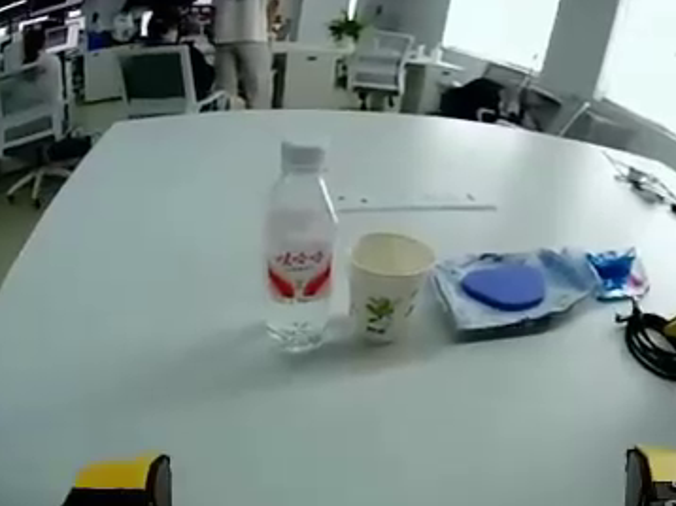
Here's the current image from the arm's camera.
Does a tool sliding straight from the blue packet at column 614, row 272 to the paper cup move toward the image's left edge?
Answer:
yes
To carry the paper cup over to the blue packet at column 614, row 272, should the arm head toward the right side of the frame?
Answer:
yes
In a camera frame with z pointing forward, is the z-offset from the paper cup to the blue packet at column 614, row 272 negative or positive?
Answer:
positive
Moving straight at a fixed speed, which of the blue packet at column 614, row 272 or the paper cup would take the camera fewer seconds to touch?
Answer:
the paper cup
